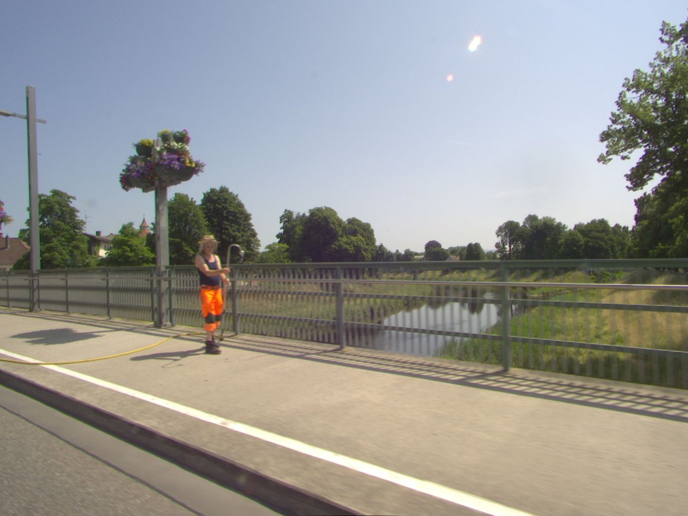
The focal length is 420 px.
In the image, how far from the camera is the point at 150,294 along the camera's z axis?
9742mm

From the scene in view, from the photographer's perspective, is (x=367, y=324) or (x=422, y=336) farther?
(x=367, y=324)

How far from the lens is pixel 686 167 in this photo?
28945 millimetres

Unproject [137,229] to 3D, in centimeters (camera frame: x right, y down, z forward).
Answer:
(-3020, -400, 6254)

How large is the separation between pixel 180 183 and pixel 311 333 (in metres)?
4.66

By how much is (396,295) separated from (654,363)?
99.1 ft

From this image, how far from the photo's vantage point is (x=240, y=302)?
797 cm

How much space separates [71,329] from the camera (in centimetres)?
918

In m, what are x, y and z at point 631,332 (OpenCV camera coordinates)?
(25.68, 6.41, 37.09)

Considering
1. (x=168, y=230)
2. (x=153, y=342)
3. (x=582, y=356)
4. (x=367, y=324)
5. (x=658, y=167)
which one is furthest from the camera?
(x=582, y=356)

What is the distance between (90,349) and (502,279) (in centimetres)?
650

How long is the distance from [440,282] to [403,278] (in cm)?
63

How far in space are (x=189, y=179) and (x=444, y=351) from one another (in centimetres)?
2482

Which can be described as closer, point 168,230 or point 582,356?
point 168,230

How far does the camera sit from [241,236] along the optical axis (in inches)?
2880

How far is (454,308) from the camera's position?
5.31m

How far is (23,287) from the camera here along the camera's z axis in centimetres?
1456

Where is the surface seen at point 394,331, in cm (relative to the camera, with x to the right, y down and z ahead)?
(71, 100, 596)

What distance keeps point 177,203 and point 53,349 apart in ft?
213

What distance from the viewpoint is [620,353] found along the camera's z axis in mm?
32161

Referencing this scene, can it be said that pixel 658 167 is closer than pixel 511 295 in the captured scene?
No

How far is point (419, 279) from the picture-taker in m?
5.66

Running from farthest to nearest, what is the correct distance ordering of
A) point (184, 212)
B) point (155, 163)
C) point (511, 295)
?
point (184, 212), point (155, 163), point (511, 295)
